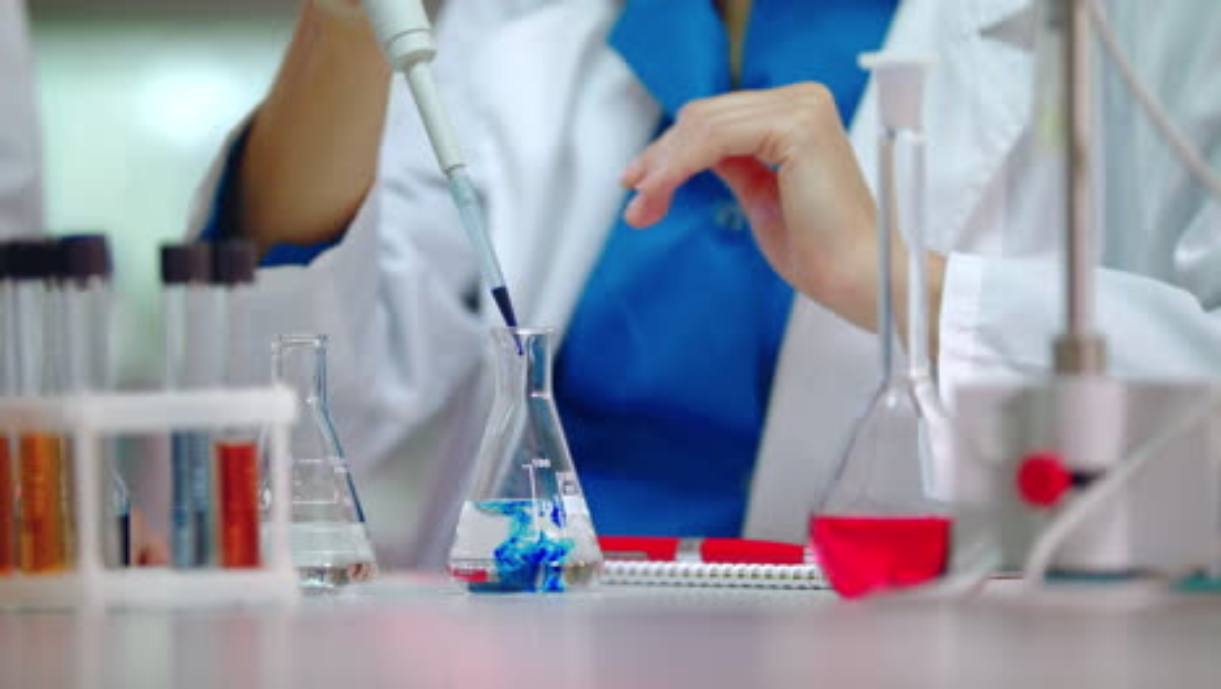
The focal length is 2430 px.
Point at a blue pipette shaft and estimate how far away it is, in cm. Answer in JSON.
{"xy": [460, 183], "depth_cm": 115.2}
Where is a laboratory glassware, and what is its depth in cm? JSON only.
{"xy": [904, 405], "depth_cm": 96.6}
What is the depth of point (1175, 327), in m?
1.26
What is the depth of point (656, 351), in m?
1.57
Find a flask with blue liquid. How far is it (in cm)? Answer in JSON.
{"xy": [525, 486], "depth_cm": 107.9}
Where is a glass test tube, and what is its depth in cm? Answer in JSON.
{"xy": [92, 358], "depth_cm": 95.4}
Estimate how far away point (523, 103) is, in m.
1.71
